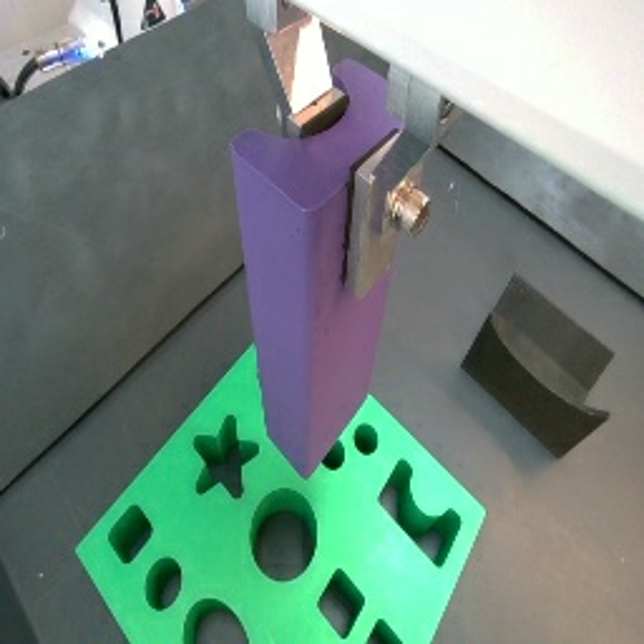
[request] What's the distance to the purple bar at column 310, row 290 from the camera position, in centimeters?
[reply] 13.9
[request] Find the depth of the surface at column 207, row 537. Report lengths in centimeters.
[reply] 30.0
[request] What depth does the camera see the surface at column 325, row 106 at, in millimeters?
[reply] 136
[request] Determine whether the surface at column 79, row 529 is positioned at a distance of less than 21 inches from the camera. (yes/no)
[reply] yes
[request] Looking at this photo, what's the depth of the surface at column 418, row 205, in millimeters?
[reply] 121
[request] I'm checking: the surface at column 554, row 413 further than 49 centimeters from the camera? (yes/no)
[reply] no
